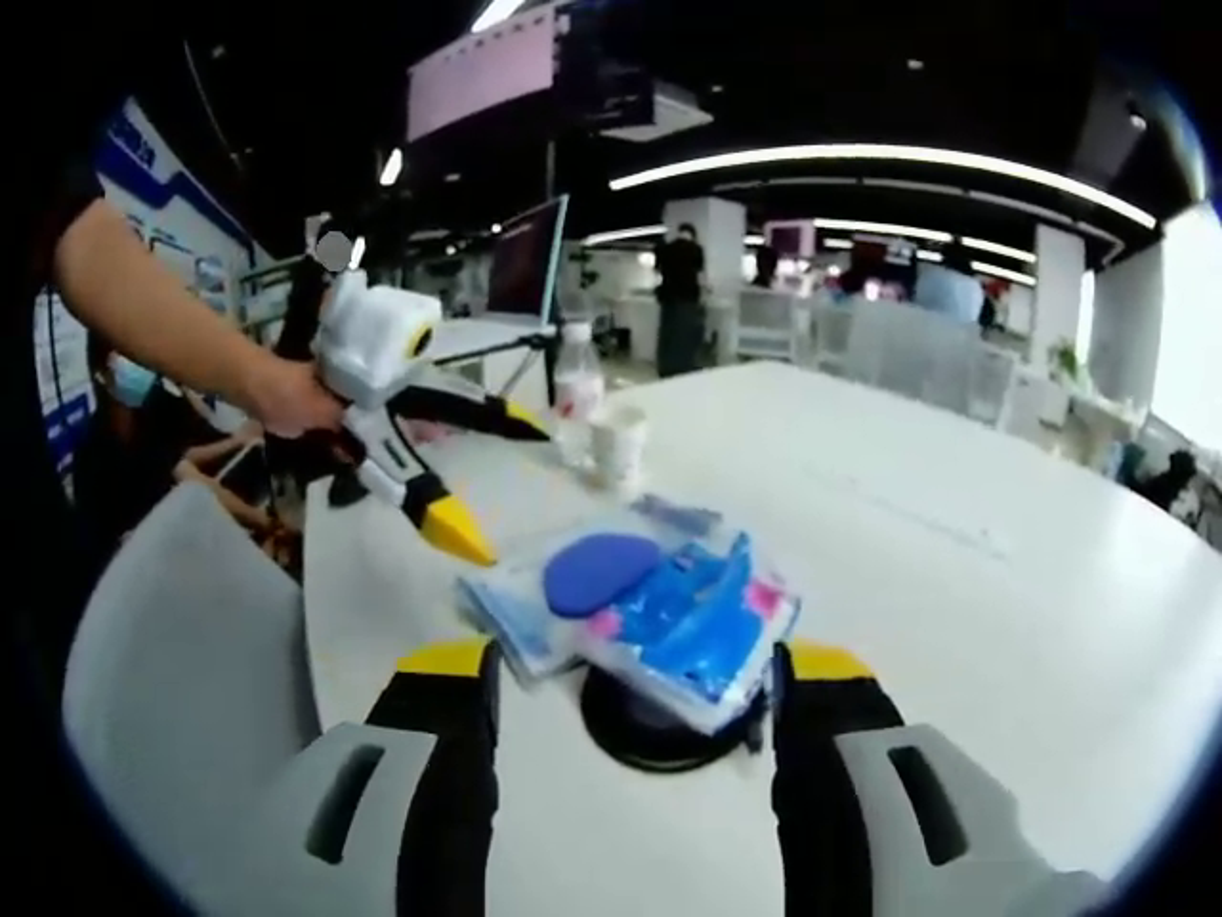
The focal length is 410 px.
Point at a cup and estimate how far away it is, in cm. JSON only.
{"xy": [625, 438], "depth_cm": 42.5}
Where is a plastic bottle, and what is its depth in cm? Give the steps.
Location: (579, 373)
Endpoints: (555, 393), (603, 395)
Size in pixels = √((603 - 555)² + (395 - 393)²) = 48 px
Actual size ≈ 5.8 cm
Distance = focal length × actual size / size in pixels = 410 × 5.8 / 48 = 49.5 cm
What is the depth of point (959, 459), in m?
0.51
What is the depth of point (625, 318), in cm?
468.4
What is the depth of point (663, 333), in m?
3.62
